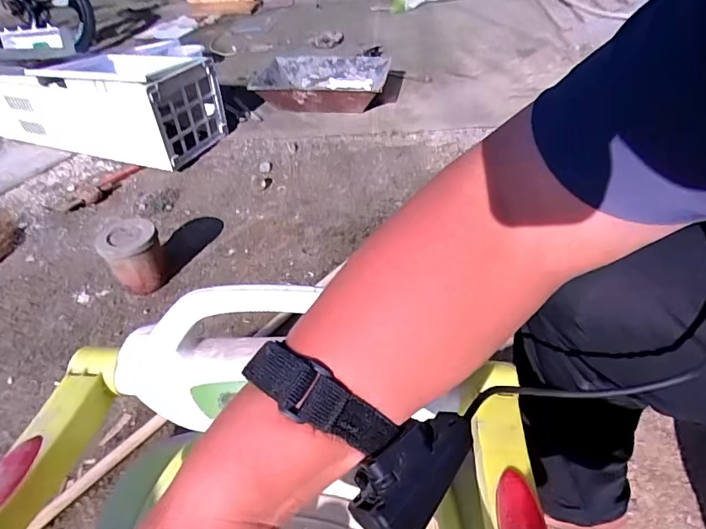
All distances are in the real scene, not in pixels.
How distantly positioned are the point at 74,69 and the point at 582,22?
194.6 cm

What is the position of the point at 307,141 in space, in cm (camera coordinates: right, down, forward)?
(-14.3, -38.8, 151.9)

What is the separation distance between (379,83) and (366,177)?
534mm

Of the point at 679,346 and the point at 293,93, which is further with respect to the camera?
the point at 293,93

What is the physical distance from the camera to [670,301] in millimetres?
345

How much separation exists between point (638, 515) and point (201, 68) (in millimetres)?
1437

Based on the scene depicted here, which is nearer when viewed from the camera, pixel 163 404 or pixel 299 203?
pixel 163 404

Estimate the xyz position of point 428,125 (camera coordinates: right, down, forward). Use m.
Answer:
(0.249, -0.459, 1.592)

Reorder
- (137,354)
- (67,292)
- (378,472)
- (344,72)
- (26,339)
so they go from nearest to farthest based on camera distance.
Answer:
(378,472) → (137,354) → (26,339) → (67,292) → (344,72)

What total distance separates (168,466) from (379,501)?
341 mm

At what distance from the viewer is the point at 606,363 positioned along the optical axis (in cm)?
39.9

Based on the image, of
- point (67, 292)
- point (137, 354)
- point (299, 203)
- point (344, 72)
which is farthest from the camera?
point (344, 72)

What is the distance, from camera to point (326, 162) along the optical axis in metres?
1.480

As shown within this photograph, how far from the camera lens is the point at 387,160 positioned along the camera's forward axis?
4.824 feet

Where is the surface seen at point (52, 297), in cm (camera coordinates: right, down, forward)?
(-66.4, 7.4, 107.1)

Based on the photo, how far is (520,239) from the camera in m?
0.228

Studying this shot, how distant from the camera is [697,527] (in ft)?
2.149

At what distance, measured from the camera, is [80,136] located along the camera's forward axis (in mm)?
1594

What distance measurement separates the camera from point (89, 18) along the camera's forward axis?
228.0 cm

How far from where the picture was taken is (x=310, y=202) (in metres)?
1.337

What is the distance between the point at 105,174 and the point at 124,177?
0.082m

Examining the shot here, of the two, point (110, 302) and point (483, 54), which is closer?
point (110, 302)

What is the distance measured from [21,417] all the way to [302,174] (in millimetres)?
894
